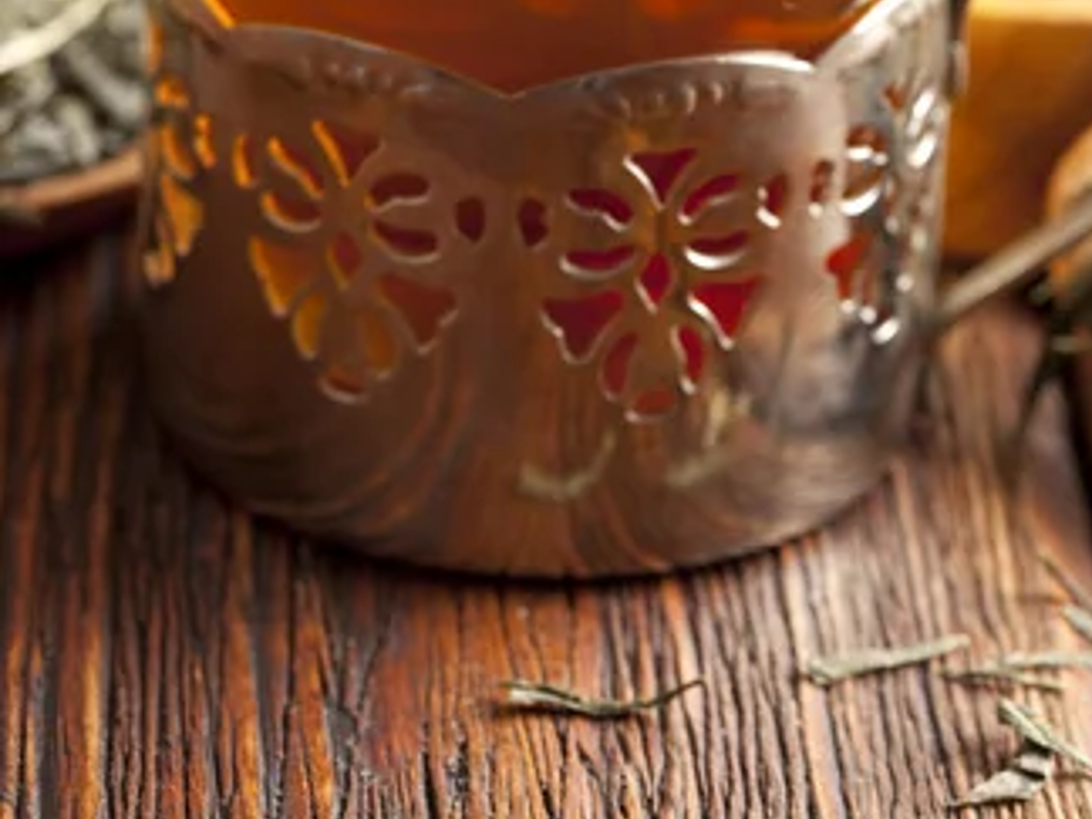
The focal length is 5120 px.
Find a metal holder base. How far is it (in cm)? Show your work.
Pixel: (540, 284)
Edges: (149, 284), (931, 284)
Span in the image = 931 - 149 = 782 px
Physical span ~ 6.4 cm
Depth = focal length * physical span / span in the image = 5120 * 6.4 / 782 = 41.9 cm
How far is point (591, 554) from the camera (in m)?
0.424
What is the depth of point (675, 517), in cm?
42.3
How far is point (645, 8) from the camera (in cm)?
40.6
